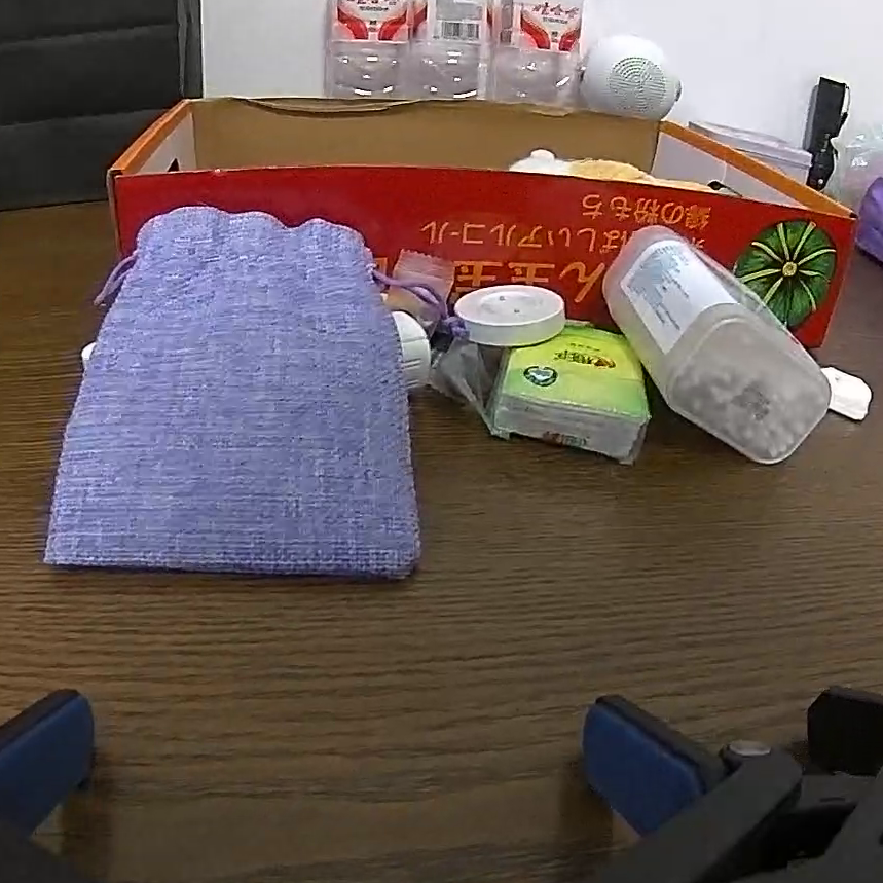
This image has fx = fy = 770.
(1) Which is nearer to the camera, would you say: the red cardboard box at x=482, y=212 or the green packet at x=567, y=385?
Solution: The green packet
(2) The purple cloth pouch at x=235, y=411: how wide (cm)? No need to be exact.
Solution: Roughly 10 centimeters
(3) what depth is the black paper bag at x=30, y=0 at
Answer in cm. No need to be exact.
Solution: Roughly 41 centimeters
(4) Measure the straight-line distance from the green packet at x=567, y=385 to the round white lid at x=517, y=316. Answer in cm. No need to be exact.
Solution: Roughly 4 centimeters
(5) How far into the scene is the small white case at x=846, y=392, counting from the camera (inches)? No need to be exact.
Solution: Roughly 11 inches
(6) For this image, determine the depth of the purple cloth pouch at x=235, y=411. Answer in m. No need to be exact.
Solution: Roughly 0.21 meters
